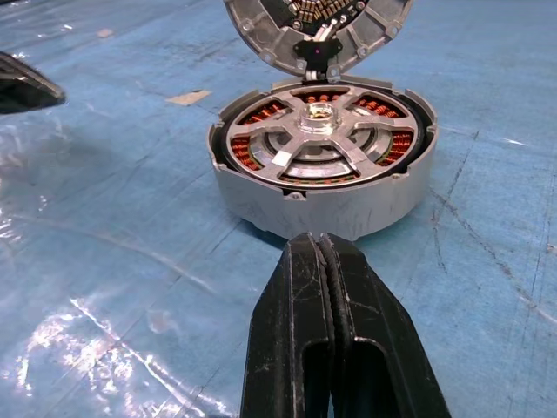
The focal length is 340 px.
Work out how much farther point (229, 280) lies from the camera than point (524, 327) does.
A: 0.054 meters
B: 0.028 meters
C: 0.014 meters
B: 0.028 meters
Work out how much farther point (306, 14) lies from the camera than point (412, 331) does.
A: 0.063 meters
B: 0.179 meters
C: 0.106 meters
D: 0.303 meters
C: 0.106 meters
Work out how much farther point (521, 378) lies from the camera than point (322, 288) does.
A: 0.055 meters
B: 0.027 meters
B: 0.027 meters
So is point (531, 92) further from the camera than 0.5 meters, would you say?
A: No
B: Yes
A: No
